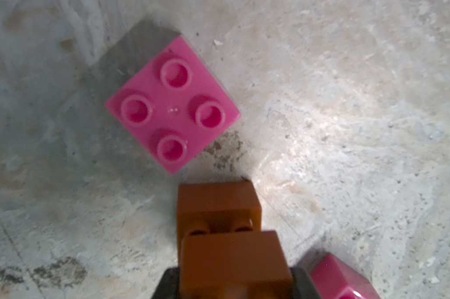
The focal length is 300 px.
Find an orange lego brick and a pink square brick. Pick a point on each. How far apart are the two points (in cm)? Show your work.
Orange lego brick: at (236, 279), depth ≈ 7.9 cm
Pink square brick: at (172, 106), depth ≈ 9.5 cm
Gap across the image ≈ 4.8 cm
Depth gap = 9.5 - 7.9 = 1.6 cm
Total distance = sqrt(gap across the image^2 + depth gap^2) = sqrt(4.8^2 + 1.6^2) = 5.1 cm
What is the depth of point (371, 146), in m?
0.129
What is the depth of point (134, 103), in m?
0.093
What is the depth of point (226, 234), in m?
0.094
